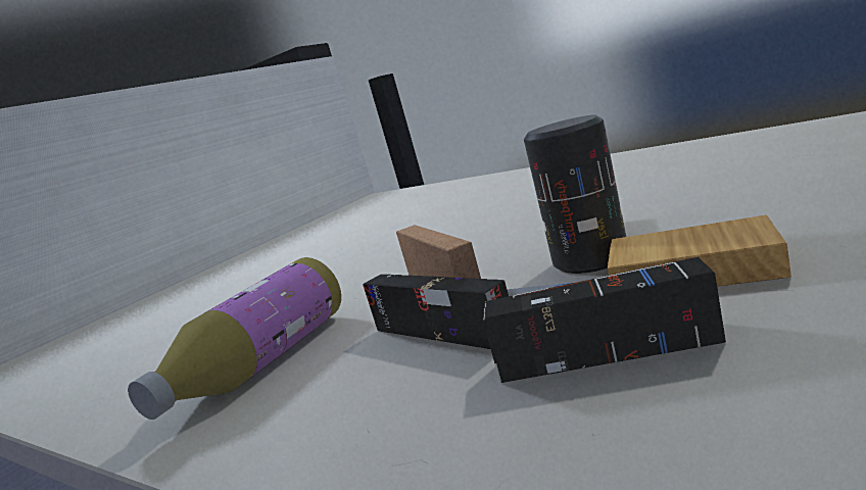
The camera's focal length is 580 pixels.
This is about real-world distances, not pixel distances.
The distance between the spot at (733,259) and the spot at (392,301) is 10 in.
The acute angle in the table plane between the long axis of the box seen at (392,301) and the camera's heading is 42 degrees.
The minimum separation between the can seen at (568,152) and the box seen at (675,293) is 5 in.
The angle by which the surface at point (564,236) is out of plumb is 0 degrees.
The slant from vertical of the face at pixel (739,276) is 0 degrees.
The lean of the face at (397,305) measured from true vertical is 0 degrees.
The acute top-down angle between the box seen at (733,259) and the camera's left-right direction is 19 degrees.
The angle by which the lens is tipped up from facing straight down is 76 degrees.
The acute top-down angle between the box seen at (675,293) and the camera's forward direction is 79 degrees.
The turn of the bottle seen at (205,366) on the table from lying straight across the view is 62 degrees.
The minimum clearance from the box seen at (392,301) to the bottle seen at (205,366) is 2 in.
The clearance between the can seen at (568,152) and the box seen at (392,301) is 4 in.
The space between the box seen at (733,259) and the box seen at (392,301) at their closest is 3 in.
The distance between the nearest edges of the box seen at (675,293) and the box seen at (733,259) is 2 in.
